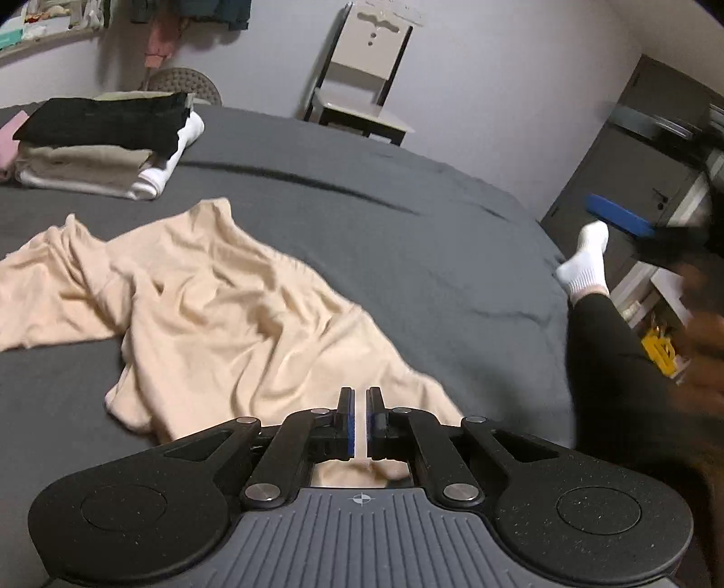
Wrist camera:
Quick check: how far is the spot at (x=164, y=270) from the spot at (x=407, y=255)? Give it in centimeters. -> Taking depth into account, the spot at (x=164, y=270) and the spot at (x=407, y=255) are 27.3 cm apart.
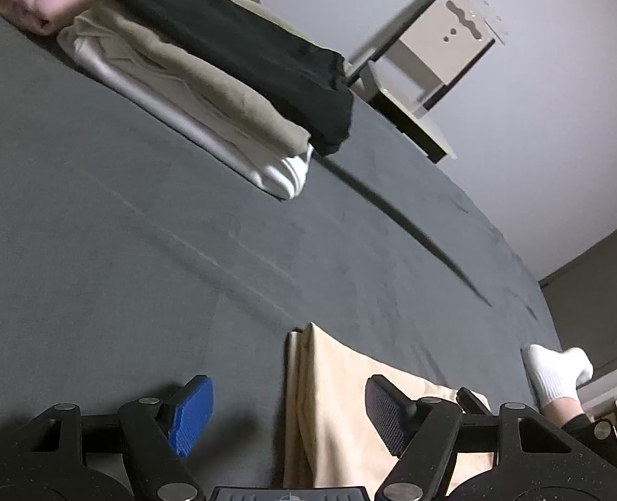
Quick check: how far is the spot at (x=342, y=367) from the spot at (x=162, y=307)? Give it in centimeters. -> Taking depth into account, the spot at (x=342, y=367) and the spot at (x=162, y=307) are 11.1 cm apart.
